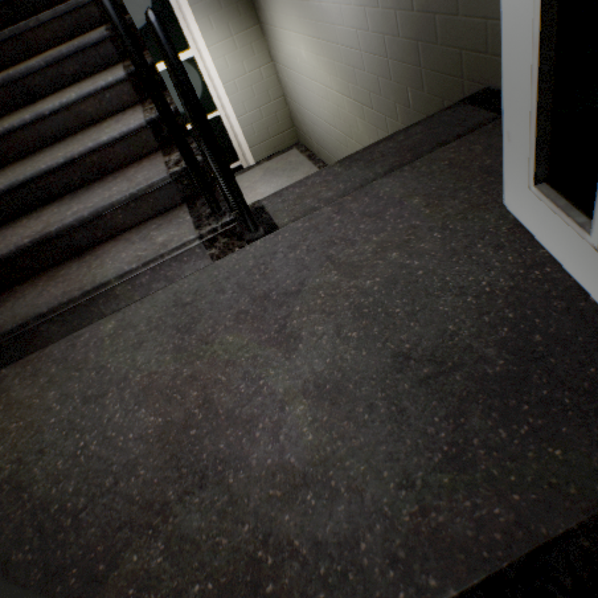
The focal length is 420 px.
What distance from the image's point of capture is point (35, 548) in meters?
1.20

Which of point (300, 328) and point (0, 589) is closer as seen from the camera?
point (0, 589)

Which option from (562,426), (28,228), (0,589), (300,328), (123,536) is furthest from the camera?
(28,228)

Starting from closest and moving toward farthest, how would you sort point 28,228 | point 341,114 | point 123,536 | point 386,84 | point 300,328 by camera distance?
point 123,536 → point 300,328 → point 28,228 → point 386,84 → point 341,114

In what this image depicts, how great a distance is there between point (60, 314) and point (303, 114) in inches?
182

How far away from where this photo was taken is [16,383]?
169 centimetres

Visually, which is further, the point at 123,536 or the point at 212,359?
the point at 212,359

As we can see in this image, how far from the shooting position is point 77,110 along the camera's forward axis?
6.67 feet

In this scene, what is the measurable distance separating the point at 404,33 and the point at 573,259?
2.07 metres

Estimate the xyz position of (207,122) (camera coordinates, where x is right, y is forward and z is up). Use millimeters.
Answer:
(-353, 1532, 679)

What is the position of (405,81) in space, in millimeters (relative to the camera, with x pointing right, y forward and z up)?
(738, 2822, 1520)

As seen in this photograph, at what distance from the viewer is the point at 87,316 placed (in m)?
1.78

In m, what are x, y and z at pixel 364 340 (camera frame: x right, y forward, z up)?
(0.20, 1.33, -0.12)

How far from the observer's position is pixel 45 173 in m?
1.88

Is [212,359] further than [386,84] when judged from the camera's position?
No

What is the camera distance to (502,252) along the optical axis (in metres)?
1.40

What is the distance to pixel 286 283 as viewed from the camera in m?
1.60

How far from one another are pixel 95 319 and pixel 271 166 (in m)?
4.79

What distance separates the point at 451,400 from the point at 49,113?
2.19 meters

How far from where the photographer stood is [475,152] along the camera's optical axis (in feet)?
5.91

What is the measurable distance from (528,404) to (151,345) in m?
1.22

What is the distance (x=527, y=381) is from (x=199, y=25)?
5.60 meters

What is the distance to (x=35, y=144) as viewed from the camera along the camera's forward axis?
6.76 ft
